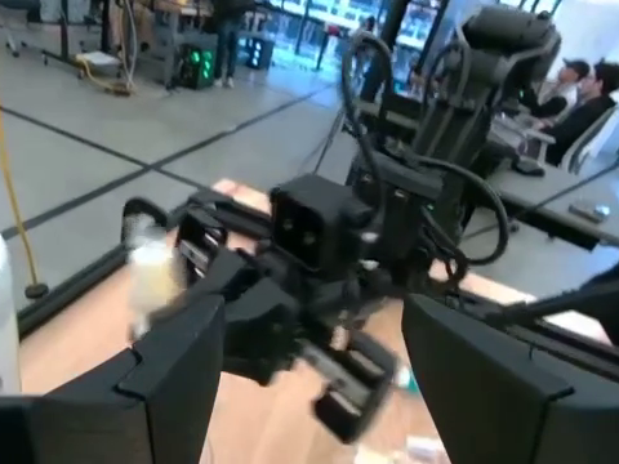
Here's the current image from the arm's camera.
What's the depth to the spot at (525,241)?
118.1 inches
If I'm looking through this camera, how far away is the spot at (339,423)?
8.7 inches
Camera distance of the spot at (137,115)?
133.4 inches
